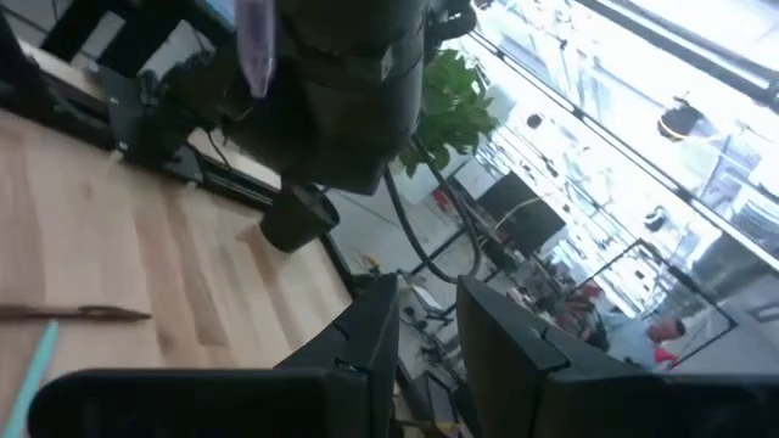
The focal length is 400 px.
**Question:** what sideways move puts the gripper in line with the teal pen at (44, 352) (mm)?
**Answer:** left 268

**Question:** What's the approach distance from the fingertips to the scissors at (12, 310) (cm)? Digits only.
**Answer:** 15.4

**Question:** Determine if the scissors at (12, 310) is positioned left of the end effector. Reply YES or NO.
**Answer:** YES

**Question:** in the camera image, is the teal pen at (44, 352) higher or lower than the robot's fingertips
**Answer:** lower

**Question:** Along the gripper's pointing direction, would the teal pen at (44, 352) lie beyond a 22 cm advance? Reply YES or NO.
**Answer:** NO

